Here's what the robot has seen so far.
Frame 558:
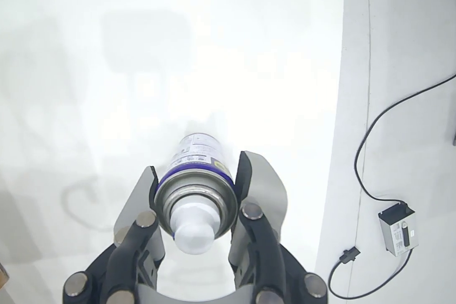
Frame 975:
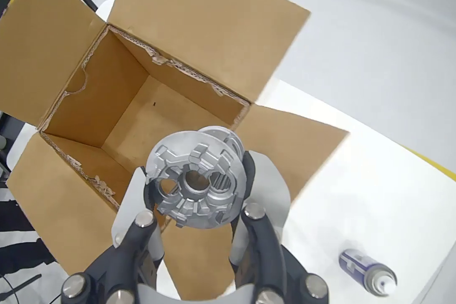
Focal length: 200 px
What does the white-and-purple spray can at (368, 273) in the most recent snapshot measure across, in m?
0.040 m
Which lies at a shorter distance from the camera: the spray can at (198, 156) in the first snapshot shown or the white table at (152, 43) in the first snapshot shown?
the spray can
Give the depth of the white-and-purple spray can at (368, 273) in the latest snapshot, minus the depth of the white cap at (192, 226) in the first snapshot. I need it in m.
0.186 m
